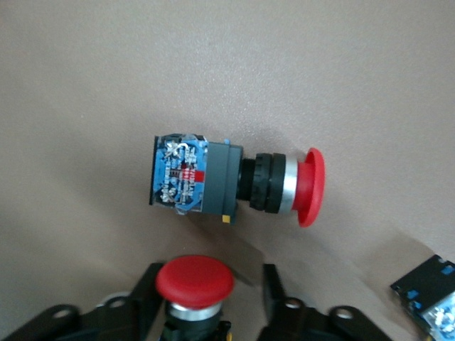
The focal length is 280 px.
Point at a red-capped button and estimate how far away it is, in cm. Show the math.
Location: (195, 282)
Edges: (156, 282), (233, 282)
Size in the image = 233 - 156 = 77 px
Actual size ~ 3.9 cm
Depth = focal length * actual size / size in the image = 280 * 3.9 / 77 = 14.2 cm
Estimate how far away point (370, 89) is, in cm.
14.6
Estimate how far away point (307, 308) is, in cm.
11.3
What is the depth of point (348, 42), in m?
0.144
